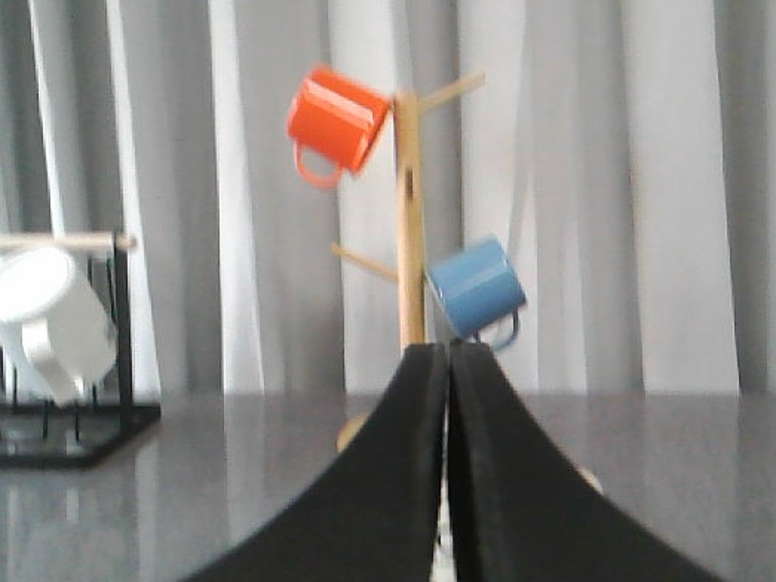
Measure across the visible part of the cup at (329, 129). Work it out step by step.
True size ~ 7.3 cm
Edges: (290, 110), (369, 150)
Size in the image = sqrt((369 - 290)**2 + (150 - 110)**2) = 89 px
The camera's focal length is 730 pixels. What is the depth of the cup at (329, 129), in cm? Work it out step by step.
Depth = focal length * true size / size in the image = 730 * 7.3 / 89 = 59.9 cm
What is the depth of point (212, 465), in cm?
59.6
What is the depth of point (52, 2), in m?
0.77
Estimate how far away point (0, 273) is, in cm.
57.7
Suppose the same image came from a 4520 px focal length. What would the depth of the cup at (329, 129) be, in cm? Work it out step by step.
Depth = focal length * true size / size in the image = 4520 * 7.3 / 89 = 370.7 cm
